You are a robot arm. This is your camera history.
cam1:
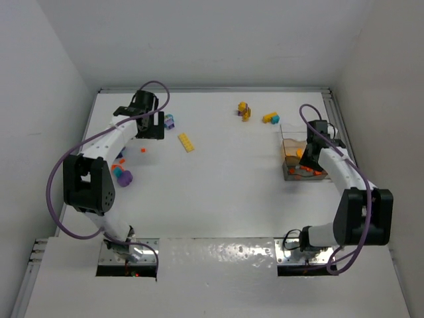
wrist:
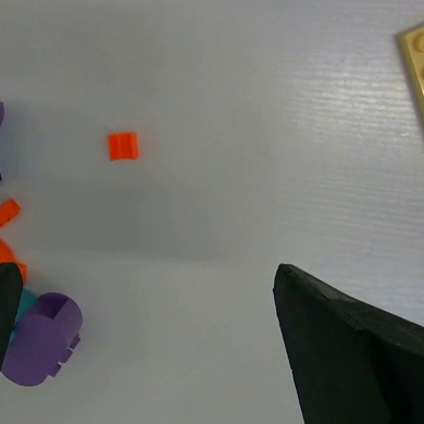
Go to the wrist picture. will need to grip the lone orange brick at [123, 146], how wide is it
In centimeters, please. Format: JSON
{"value_cm": 1.8}
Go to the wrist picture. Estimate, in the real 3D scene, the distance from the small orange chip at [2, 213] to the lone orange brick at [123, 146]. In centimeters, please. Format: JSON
{"value_cm": 9.7}
